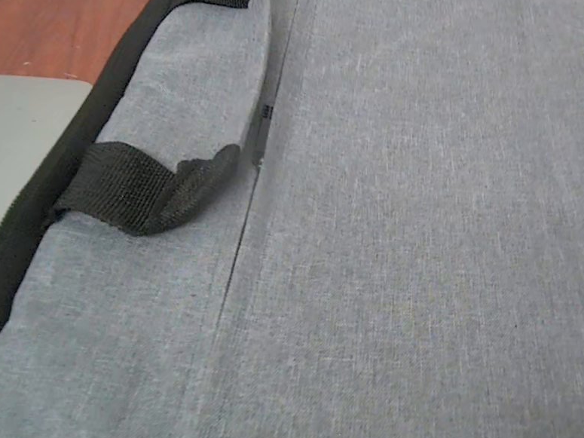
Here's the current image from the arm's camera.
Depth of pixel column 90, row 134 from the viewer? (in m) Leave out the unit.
0.229
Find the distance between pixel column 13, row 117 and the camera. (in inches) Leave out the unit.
10.8
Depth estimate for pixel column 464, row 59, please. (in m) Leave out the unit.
0.260
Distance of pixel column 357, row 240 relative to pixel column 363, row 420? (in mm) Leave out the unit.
62
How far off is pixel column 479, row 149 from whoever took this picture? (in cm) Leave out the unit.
21.4
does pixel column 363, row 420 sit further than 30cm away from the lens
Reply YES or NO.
NO.
